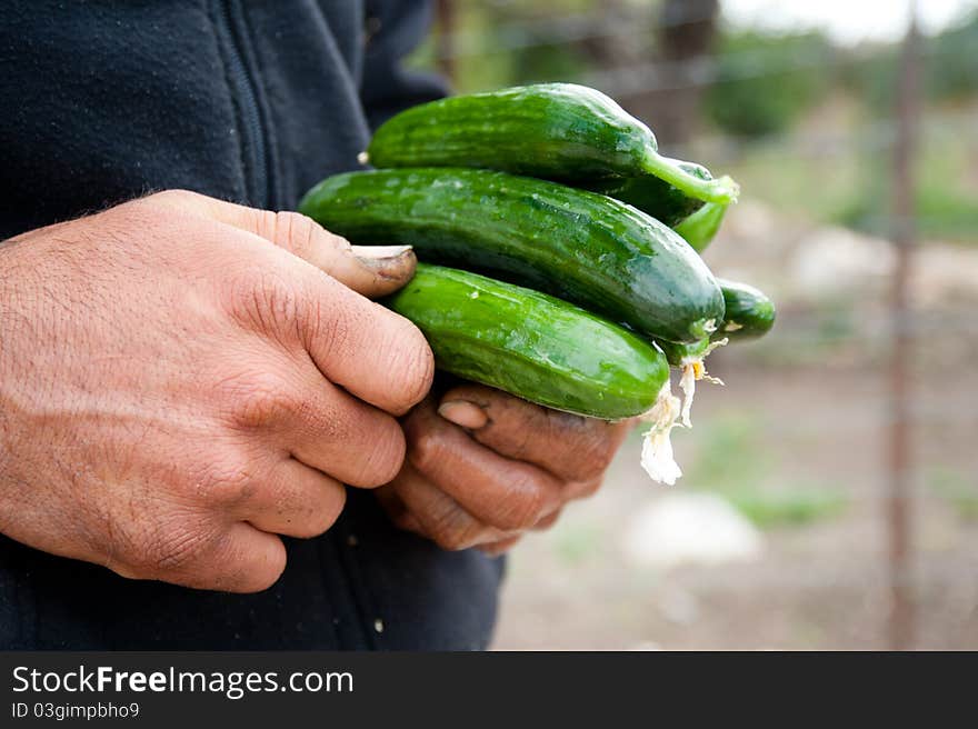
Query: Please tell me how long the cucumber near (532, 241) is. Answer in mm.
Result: 140 mm
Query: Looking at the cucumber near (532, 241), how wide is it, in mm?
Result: 35 mm
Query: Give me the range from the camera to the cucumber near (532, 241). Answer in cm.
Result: 47.8 cm
